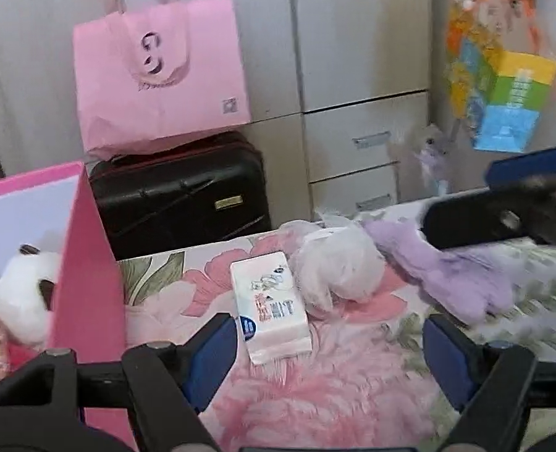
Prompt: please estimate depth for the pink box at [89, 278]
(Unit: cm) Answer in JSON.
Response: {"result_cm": 24.8}

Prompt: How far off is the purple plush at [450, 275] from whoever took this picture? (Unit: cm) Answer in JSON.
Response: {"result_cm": 28.5}

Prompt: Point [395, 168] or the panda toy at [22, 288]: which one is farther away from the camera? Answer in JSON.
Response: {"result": "point [395, 168]"}

